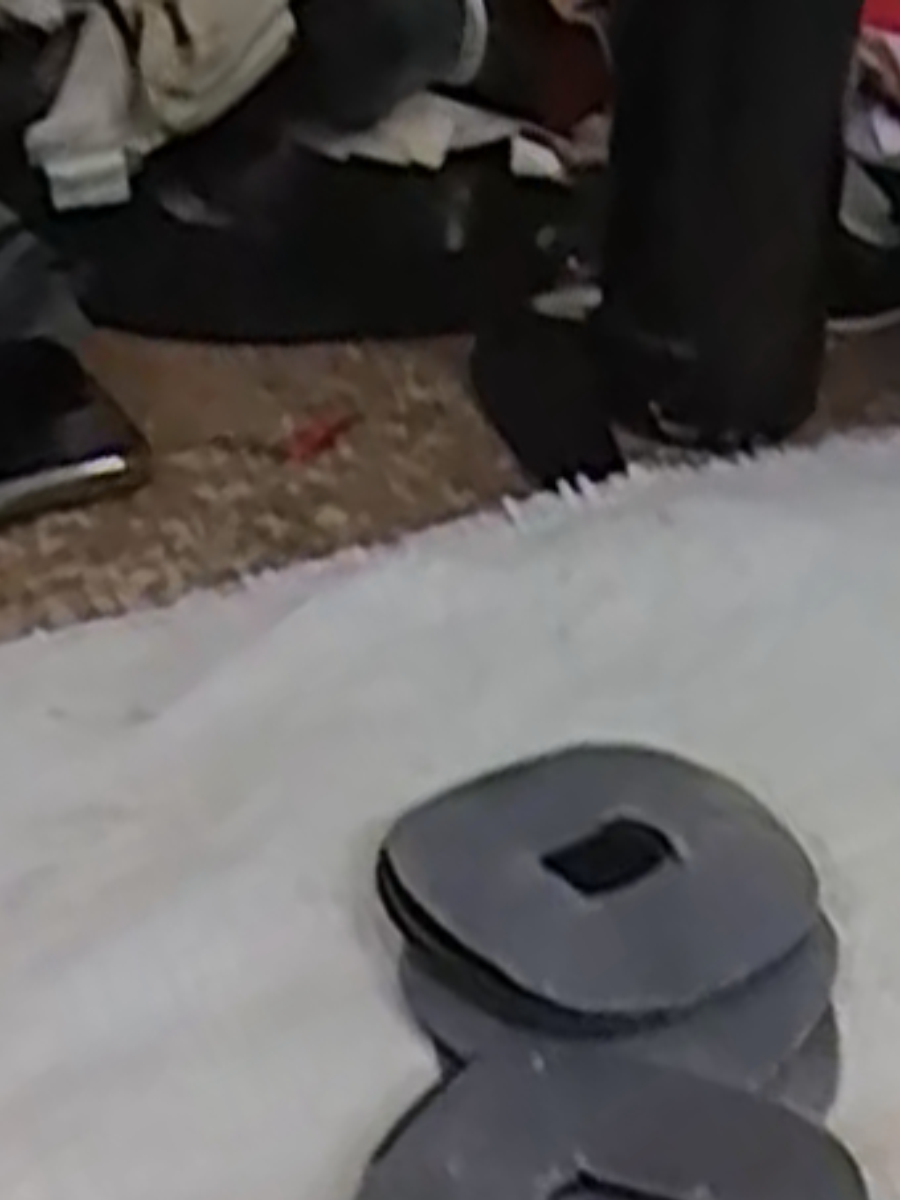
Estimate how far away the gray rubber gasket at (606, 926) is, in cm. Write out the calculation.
Opposite edges: (381, 880), (817, 880)
Real span ≈ 8.9 cm
Span in pixels = 817 - 381 = 436 px
Focal length ≈ 2060 px
Depth = focal length * real span / span in pixels = 2060 * 8.9 / 436 = 42.1 cm
